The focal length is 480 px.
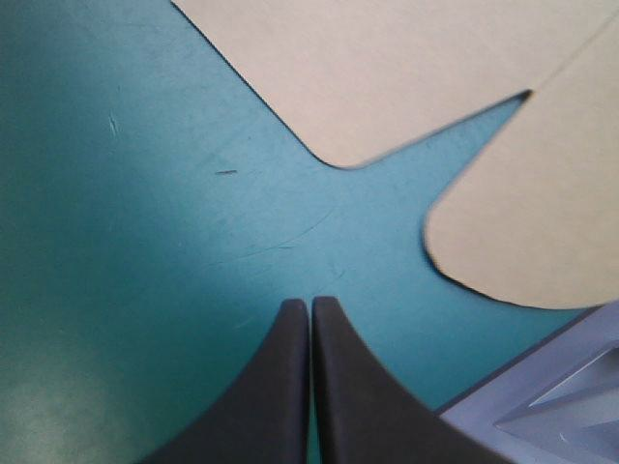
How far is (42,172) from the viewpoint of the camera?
0.197 metres

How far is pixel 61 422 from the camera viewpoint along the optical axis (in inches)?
7.10

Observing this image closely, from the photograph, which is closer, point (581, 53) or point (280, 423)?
point (280, 423)

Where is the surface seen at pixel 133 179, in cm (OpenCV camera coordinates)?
(-7.2, -1.2, 20.0)

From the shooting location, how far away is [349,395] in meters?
0.075

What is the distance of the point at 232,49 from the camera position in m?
0.215

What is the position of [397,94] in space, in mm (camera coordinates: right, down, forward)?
(42, -52, 218)

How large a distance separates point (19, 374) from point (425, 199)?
0.176 meters

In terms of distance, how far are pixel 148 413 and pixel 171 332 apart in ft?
0.100

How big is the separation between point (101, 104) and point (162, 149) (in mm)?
32

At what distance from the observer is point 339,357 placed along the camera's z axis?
0.087 m

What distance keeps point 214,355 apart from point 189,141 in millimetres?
89

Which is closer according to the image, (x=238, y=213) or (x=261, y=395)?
(x=261, y=395)

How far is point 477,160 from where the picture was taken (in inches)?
8.49

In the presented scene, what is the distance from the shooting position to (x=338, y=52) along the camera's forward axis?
21.9 cm

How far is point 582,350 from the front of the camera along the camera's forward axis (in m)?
0.447

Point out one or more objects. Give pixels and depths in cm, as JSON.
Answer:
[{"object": "box", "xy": [523, 233], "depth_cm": 21.1}]
